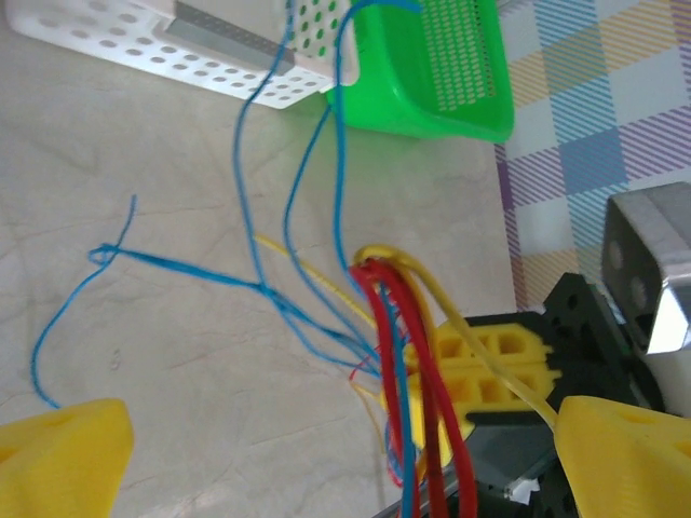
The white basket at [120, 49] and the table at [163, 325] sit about 6.7 inches from each other.
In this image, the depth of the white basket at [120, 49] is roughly 9.9 inches.
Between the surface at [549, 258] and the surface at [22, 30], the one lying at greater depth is the surface at [549, 258].
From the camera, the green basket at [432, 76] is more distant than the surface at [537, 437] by 15.5 inches.
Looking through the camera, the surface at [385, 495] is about 15.3 inches away.
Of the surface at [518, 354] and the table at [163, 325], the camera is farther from the table at [163, 325].
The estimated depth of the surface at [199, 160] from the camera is 11.9 inches.
